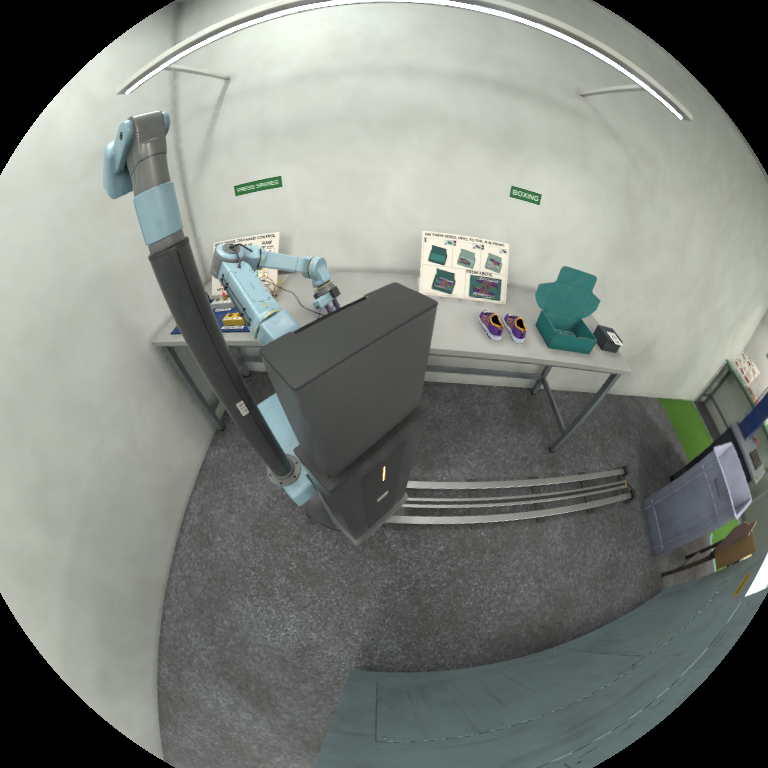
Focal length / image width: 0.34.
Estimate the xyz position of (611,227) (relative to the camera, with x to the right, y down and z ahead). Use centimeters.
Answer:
(125.2, -86.1, 87.5)

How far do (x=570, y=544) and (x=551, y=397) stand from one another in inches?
38.60

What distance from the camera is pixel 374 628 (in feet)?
2.797

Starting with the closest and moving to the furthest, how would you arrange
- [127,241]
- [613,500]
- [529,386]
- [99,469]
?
[99,469]
[127,241]
[613,500]
[529,386]

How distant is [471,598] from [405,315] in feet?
4.426

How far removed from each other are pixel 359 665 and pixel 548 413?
6.552 ft

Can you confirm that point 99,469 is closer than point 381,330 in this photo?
No

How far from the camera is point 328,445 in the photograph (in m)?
0.387

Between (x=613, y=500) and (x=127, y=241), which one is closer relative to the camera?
(x=127, y=241)

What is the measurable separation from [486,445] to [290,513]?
4.031 feet

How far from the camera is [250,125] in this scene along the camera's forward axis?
68.1 centimetres

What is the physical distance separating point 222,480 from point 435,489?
1263mm

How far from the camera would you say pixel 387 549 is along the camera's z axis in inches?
44.73

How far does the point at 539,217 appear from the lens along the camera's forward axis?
963mm

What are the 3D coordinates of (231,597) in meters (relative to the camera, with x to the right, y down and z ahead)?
(-0.782, 1.095, 0.872)

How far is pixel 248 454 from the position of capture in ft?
4.782

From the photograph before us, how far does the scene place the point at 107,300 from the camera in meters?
0.619

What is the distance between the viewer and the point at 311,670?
26.20 inches

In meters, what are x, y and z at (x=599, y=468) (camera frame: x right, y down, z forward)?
(1.544, 0.605, 1.375)

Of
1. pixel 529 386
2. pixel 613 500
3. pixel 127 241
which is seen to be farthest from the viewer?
pixel 529 386

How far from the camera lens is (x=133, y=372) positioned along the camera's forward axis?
831 millimetres

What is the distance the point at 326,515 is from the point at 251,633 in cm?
81.8
